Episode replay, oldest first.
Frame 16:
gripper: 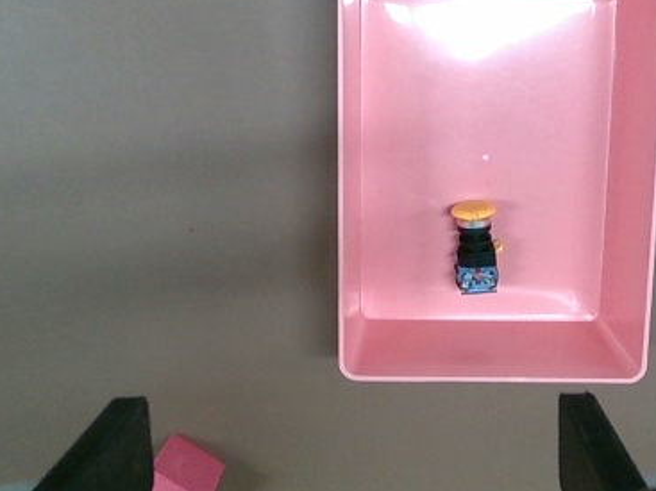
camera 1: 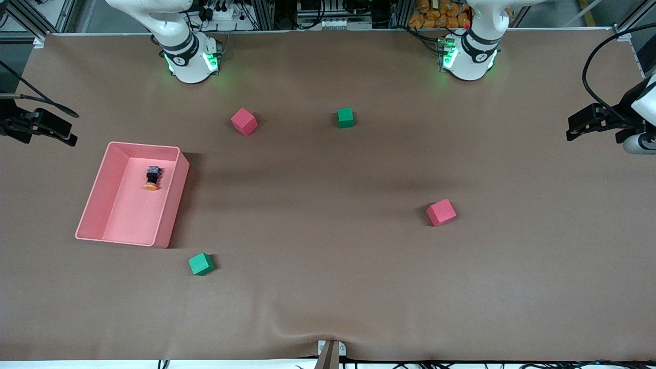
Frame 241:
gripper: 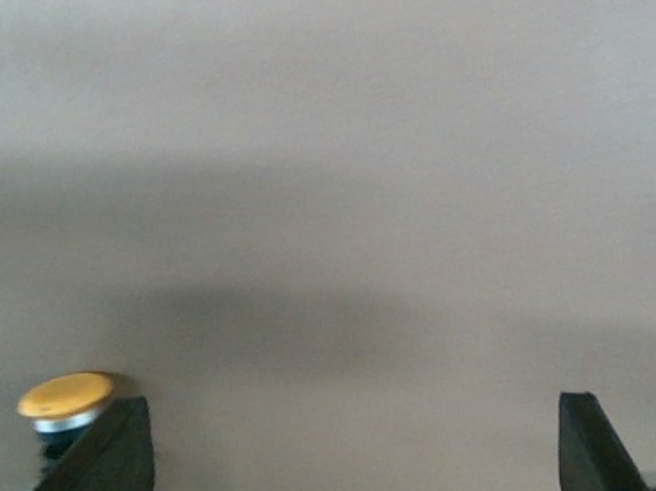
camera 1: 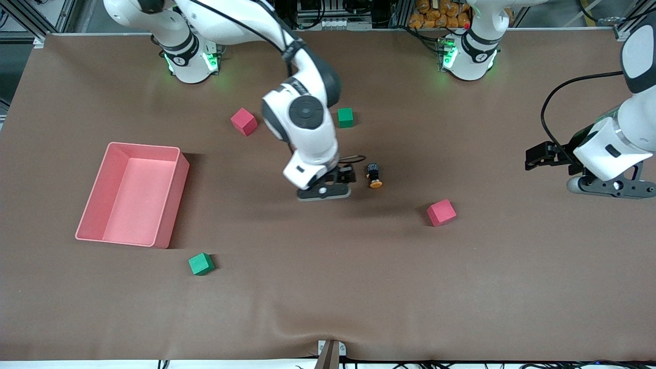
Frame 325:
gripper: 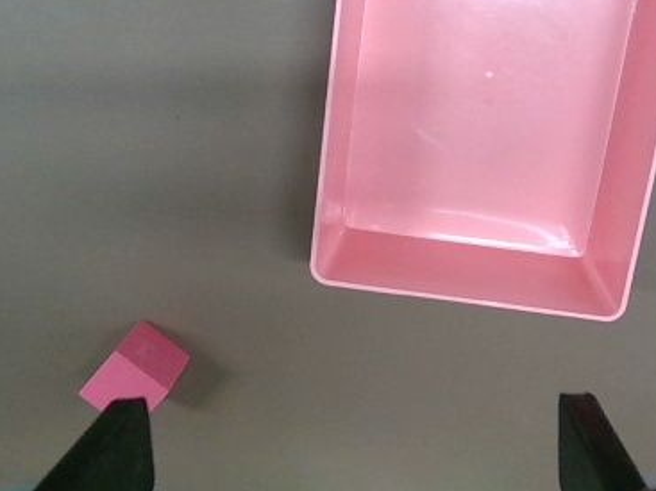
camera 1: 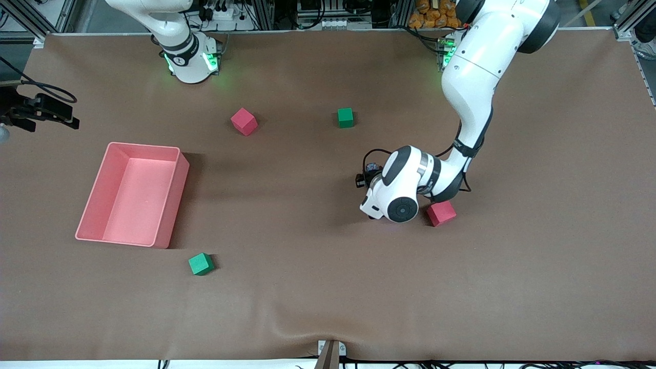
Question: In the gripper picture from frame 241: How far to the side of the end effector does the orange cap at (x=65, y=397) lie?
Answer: Left 14.9 centimetres.

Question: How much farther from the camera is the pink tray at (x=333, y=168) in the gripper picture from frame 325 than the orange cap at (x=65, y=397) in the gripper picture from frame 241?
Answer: 21.0 centimetres.

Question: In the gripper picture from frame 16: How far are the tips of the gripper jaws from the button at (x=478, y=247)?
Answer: Approximately 43.8 centimetres.

